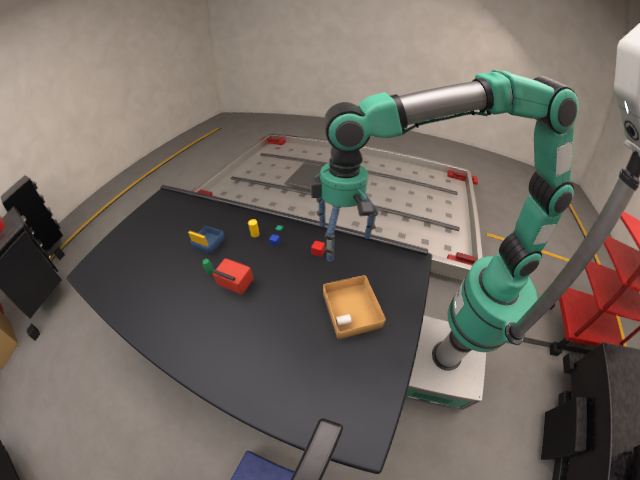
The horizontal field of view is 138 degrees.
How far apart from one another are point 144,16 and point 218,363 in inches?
233.06

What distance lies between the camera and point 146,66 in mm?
3587

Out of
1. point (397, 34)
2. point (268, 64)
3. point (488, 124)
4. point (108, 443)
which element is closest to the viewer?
point (108, 443)

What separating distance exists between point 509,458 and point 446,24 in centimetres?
564.9

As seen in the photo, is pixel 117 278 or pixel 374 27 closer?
pixel 117 278

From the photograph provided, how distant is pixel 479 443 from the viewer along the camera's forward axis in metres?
1.134

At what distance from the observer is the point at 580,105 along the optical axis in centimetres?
276.0

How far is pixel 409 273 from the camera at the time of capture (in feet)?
3.728

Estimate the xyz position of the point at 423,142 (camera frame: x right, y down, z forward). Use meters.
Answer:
(1.886, -1.776, 4.363)

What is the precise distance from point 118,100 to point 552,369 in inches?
271.64

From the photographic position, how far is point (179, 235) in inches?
52.89

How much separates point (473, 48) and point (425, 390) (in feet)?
16.608

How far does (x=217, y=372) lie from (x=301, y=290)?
0.473 meters

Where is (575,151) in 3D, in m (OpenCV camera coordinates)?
(5.120, -1.774, 3.337)

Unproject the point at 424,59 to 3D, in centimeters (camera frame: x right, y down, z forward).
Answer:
(187.7, -324.2, 374.3)

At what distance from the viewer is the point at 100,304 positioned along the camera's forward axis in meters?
0.983

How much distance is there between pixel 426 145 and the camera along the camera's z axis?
4.266m

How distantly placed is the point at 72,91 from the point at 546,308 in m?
5.639

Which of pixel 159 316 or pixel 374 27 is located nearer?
pixel 159 316

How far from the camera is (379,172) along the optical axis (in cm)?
322.8

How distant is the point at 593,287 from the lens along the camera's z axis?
119.0 centimetres

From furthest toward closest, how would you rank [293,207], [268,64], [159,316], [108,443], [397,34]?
[268,64] > [397,34] > [293,207] > [108,443] > [159,316]

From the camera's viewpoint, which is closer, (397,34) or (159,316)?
(159,316)
